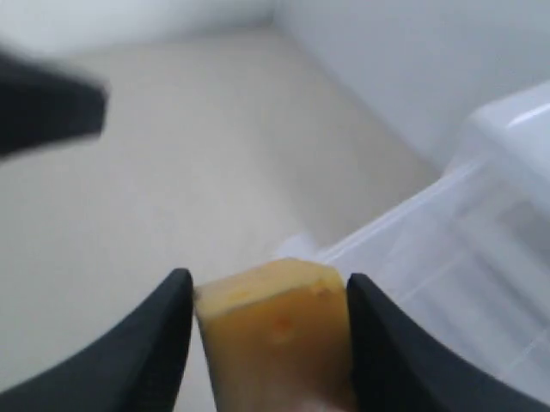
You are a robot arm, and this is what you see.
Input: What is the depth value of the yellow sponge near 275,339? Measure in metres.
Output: 0.092 metres
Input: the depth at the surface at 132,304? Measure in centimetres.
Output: 40.9 centimetres
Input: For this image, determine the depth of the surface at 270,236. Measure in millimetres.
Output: 488 millimetres
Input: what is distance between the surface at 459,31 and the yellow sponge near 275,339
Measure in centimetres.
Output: 52.0 centimetres
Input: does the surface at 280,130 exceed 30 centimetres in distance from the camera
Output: Yes
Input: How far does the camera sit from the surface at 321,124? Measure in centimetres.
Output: 63.9 centimetres
